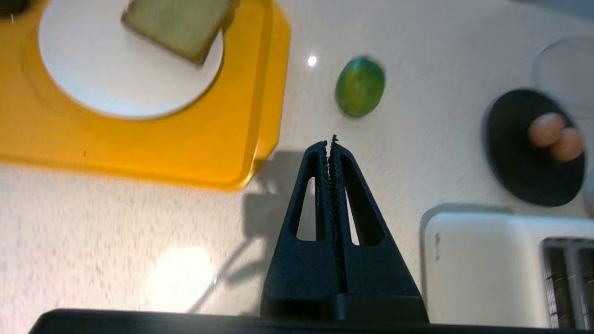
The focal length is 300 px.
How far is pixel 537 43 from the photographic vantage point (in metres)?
0.523

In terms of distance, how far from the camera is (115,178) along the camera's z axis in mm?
340

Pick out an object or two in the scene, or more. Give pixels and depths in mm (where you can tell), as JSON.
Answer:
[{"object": "black dish", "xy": [519, 158], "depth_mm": 455}, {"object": "white toaster", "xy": [492, 264]}, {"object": "lime", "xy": [360, 86], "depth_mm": 372}]

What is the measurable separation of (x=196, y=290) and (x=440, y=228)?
12.55 inches

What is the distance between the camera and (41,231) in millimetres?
315

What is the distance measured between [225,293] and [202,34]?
0.311 meters

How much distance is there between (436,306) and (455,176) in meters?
0.182

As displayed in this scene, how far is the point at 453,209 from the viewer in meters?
0.420

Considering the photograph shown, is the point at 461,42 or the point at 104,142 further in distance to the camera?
the point at 461,42

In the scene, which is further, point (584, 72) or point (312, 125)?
point (584, 72)

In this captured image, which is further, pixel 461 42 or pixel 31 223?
pixel 461 42

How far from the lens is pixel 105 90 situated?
33.8 cm

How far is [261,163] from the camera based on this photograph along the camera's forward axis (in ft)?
1.179

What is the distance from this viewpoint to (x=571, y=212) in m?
0.465

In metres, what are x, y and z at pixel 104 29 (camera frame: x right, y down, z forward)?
(-0.225, -0.163, 0.351)

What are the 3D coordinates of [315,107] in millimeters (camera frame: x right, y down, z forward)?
(27, -82, 408)

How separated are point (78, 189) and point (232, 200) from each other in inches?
6.56

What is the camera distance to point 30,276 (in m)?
0.306
